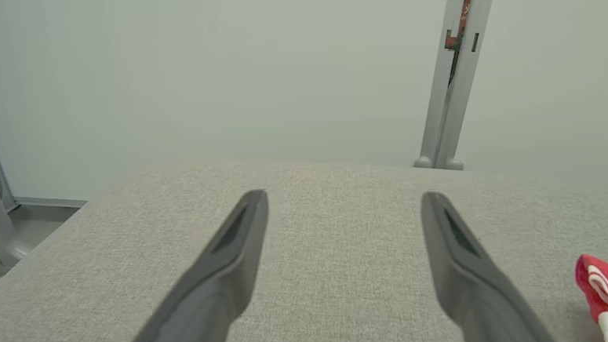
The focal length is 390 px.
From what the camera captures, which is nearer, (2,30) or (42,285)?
(42,285)

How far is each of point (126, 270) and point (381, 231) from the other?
21.6 centimetres

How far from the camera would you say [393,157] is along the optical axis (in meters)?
0.83

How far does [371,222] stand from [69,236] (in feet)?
0.93

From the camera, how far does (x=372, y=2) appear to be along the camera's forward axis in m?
0.70

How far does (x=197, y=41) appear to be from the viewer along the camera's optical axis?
756 millimetres

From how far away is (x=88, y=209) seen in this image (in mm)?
417

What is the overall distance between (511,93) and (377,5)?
0.32 metres

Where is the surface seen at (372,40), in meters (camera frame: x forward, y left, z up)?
(0.727, -0.131, 0.249)

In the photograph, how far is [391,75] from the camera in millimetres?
752

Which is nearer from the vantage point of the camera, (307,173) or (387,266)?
(387,266)

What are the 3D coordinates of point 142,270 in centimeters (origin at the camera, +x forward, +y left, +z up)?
(30.6, 12.7, -7.9)

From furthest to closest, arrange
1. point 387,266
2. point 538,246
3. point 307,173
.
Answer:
1. point 307,173
2. point 538,246
3. point 387,266

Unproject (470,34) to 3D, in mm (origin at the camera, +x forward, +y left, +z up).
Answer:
(708, -314, 258)

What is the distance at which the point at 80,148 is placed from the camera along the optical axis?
87.6 centimetres

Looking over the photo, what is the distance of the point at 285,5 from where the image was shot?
28.12 inches

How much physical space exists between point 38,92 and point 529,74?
100.0 centimetres

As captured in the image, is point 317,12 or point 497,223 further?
point 317,12

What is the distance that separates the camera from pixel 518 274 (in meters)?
0.29

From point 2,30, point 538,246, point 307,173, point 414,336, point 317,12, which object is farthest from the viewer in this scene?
point 2,30

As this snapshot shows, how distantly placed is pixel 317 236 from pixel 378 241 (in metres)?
0.05

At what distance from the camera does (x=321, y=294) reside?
0.28m

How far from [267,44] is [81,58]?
1.239ft
